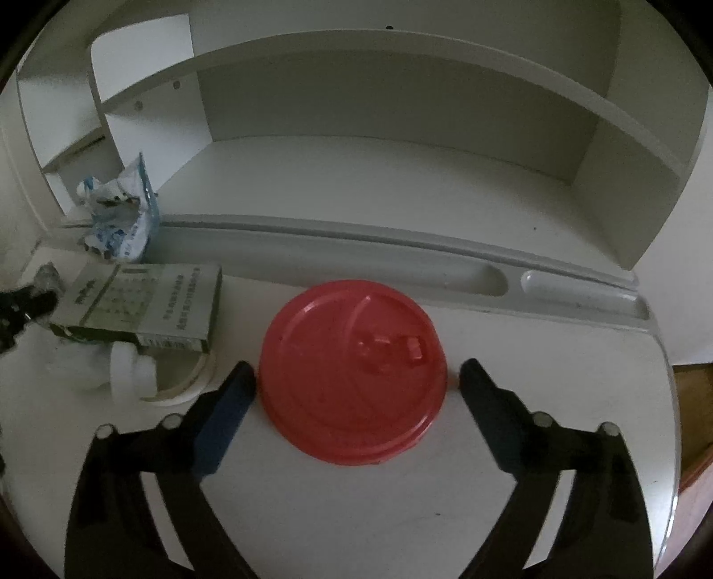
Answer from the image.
Input: What's the depth to the surface at <567, 296>? Use millimeters.
Output: 170
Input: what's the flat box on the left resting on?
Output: it's resting on top of some white round items, one of which looks like a roll or ring.
Input: Checking: how far is the red lid at <352, 370> from my camera right now? Use millimeters.
Output: 118
Input: How far away from the viewer does the surface at <309, 150> sit? Use millimeters.
Output: 284
Input: depth of the surface at <379, 138>
Use millimeters.
Output: 272
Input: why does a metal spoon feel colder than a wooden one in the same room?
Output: metal conducts heat away from your hand faster than wood does, so it feels colder even at the same temperature.
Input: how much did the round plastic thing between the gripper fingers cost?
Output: there's no way to tell its price from the photo.
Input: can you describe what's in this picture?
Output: a gripper's two dark fingers are on either side of a round red lid on a white desk, with a small box, some white items and a crumpled wrapper to the left and empty shelves behind.
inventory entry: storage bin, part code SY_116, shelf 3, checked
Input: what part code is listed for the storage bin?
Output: the part code listed is SY_116.
